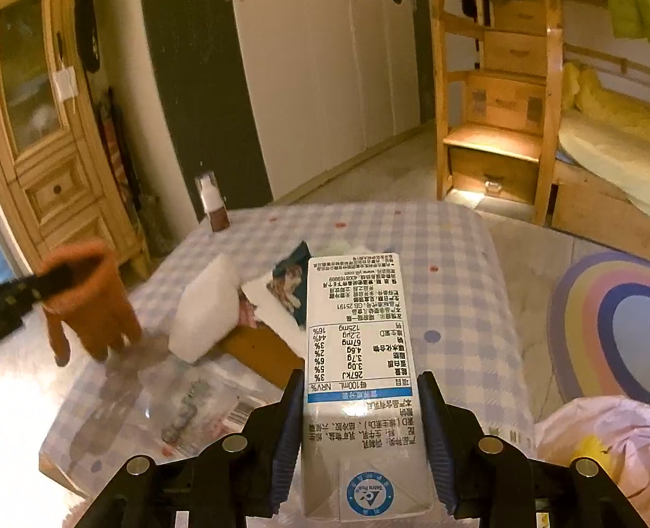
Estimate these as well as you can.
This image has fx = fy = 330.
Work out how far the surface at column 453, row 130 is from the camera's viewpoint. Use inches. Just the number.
52.4
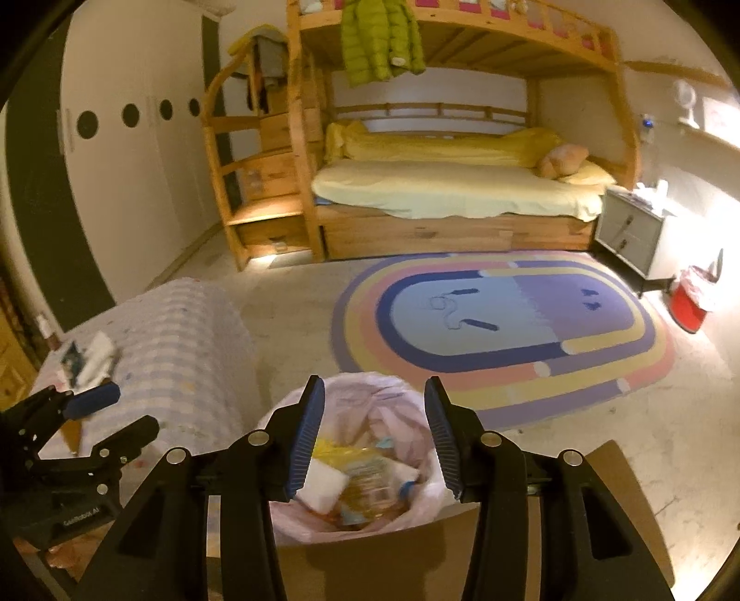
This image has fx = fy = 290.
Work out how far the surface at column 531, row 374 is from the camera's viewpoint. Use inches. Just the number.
28.6
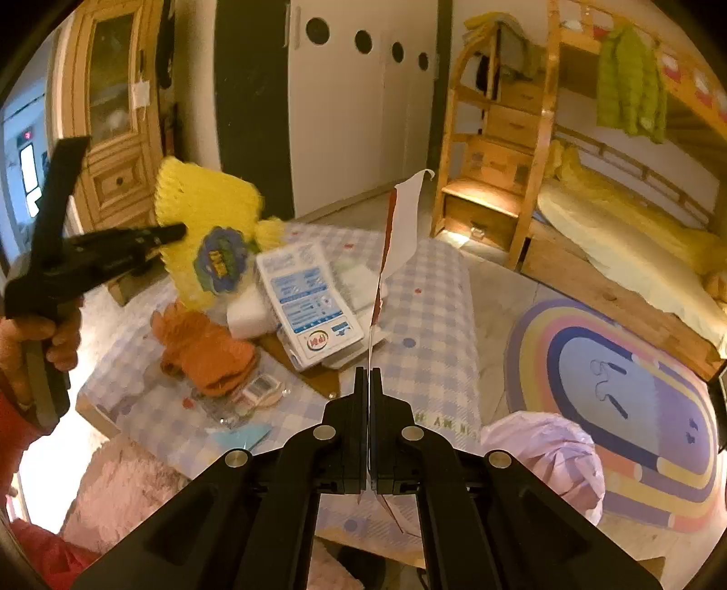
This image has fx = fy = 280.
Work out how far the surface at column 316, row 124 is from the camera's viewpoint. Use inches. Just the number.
47.3
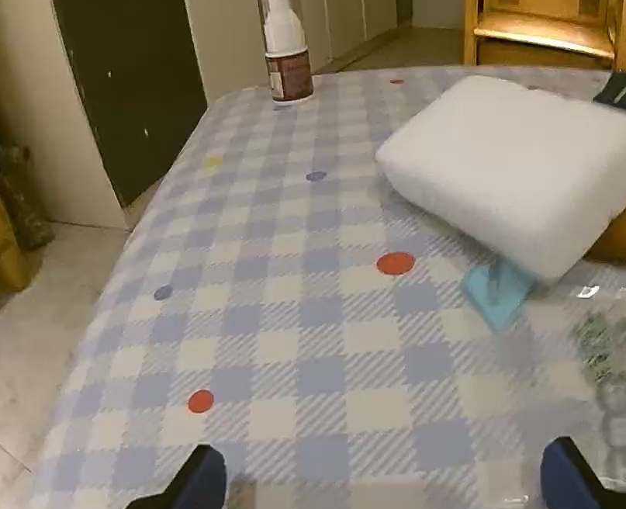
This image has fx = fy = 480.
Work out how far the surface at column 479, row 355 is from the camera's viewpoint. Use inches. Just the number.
5.7
